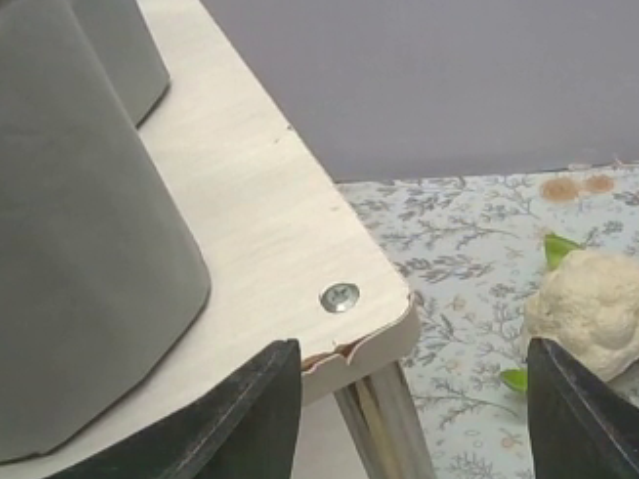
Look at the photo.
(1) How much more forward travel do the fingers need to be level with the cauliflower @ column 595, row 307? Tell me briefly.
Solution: 9.9 in more.
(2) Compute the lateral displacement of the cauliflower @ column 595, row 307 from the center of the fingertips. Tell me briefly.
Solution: 5.0 in to the right, more or less.
